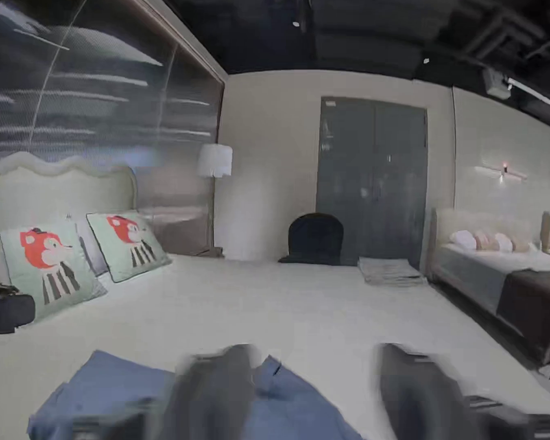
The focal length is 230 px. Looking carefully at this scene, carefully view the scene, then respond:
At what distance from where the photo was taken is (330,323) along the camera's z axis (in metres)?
0.62

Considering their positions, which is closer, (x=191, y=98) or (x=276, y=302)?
(x=276, y=302)

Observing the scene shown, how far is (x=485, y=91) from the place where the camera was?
7.176 feet

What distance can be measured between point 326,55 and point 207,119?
5.528 feet

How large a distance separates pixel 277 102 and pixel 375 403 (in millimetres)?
3200

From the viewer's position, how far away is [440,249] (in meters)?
2.26

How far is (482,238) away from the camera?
1890 millimetres

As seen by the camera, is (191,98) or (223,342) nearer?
(223,342)

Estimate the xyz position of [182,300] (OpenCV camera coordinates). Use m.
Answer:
(-0.351, 0.284, 0.787)

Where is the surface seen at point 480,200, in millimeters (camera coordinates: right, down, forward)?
(2770, -369, 2307)

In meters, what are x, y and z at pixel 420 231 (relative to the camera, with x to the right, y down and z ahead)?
(1.867, 0.114, 2.579)

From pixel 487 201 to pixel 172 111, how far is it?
405.6 cm

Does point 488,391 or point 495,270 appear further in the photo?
point 495,270

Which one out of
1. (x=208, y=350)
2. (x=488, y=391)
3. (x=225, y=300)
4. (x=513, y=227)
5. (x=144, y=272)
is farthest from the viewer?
(x=513, y=227)

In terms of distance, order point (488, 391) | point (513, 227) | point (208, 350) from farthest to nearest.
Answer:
1. point (513, 227)
2. point (208, 350)
3. point (488, 391)

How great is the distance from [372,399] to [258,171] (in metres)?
2.82

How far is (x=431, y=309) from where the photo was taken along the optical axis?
64.5cm

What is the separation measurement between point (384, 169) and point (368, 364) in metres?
2.69

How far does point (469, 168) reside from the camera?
7.649ft

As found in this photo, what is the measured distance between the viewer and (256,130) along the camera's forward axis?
2.94 meters

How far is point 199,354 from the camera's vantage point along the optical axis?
471 millimetres

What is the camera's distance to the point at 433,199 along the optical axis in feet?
8.25

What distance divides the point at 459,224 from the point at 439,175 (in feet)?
2.33
